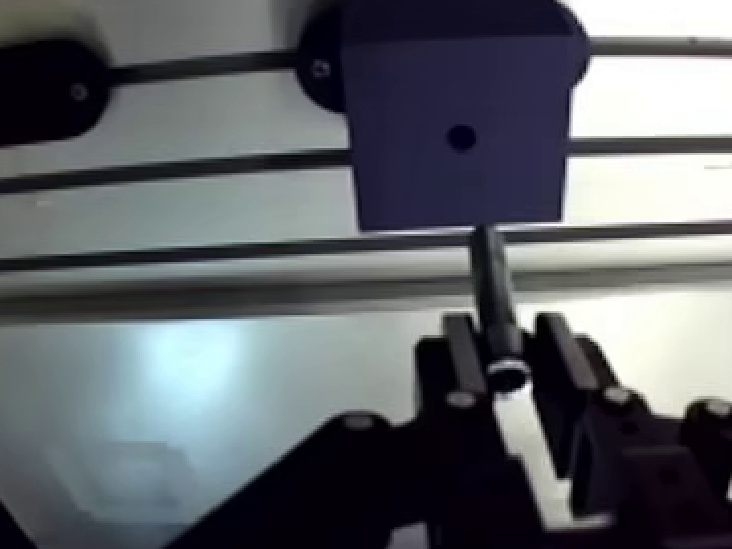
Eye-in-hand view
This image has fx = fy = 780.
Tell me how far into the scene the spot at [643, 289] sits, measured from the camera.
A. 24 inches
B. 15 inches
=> B
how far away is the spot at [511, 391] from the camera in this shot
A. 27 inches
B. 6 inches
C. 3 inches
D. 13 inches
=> B
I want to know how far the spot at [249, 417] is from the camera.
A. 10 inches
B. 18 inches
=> B
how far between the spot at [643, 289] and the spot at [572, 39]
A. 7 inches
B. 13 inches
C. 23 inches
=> A
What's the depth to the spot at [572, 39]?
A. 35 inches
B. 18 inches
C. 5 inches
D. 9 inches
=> D
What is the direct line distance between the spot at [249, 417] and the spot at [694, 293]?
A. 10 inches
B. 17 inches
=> A
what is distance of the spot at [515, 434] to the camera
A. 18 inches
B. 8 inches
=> A
